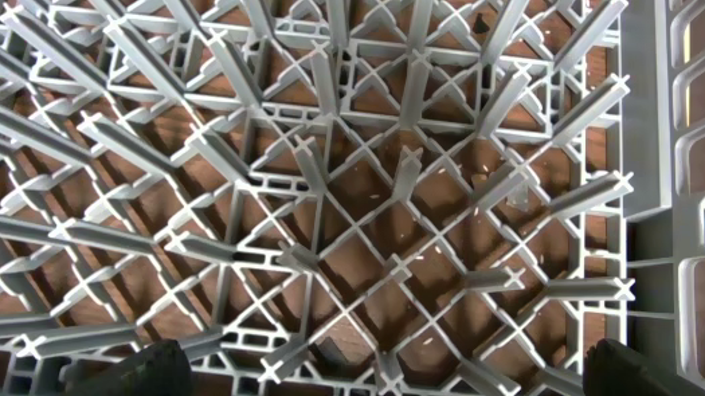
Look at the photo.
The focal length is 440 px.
Query: How far back from the lens is the spot at pixel (308, 352) in inches? Round it. Leave out the unit.
Result: 11
Query: Estimate depth: the spot at pixel (274, 360). Use inches. Round it. Leave out the unit.
Result: 9
Query: So how far is the spot at pixel (555, 61) from the spot at pixel (308, 352) in inches? Round it. Leave out the unit.
Result: 10
